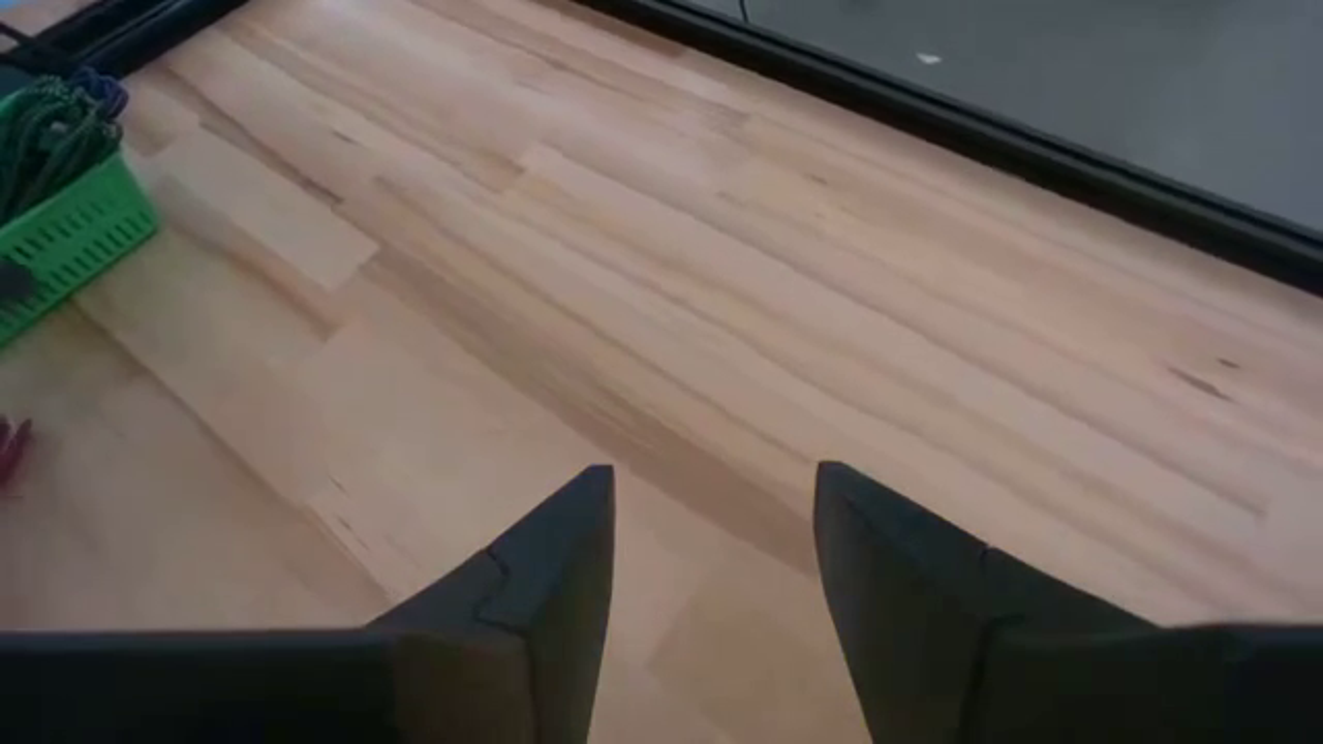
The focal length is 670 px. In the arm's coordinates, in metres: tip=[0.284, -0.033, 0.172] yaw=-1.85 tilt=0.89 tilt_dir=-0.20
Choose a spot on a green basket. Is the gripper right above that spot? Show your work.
Green basket: pixel (85, 228)
Spot straight below the gripper: (731, 657)
Offset right in the picture: about -0.353 m
Offset up in the picture: about 0.226 m
Picture right, in the arm's axes = (cos(yaw), sin(yaw)) = (cos(-1.85), sin(-1.85)) = (-0.276, -0.961)
Picture up, in the arm's axes = (-sin(yaw), cos(yaw)) = (0.961, -0.276)
Move = offset right * picture right + offset up * picture up = -0.353 * (-0.276, -0.961) + 0.226 * (0.961, -0.276) = (0.315, 0.277) m
Goal = tip + move = (0.284, -0.033) + (0.315, 0.277) = (0.599, 0.244) m
Distance to move = sqrt(0.315^2 + 0.277^2) = 0.419 m
Lined up (within 0.02 m)? 0.419 >= 0.02, so no
